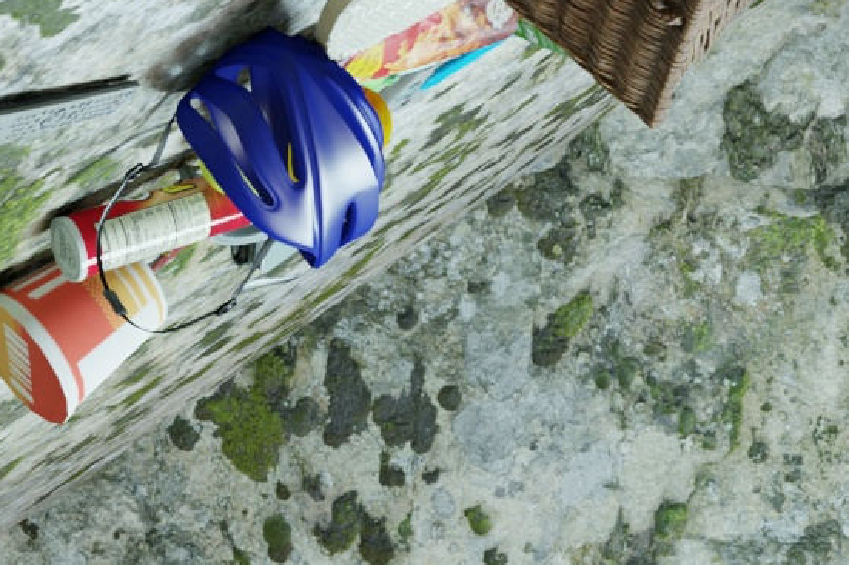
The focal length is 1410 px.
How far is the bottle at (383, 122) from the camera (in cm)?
117.3
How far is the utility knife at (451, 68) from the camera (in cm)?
133.9
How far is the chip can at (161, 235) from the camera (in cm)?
113.0
